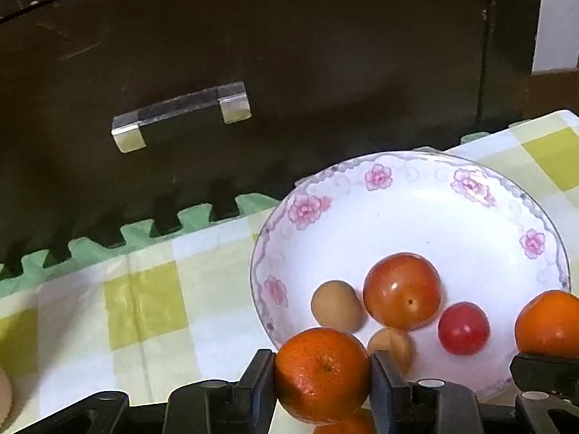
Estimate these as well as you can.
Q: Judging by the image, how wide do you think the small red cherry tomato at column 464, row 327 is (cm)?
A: I'd put it at 2.8 cm.
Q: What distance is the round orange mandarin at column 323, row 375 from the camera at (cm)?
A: The round orange mandarin at column 323, row 375 sits about 14.0 cm away.
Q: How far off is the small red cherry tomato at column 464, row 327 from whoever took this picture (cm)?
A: I'd estimate 24.1 cm.
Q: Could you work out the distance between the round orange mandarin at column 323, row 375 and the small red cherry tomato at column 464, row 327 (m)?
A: Around 0.124 m.
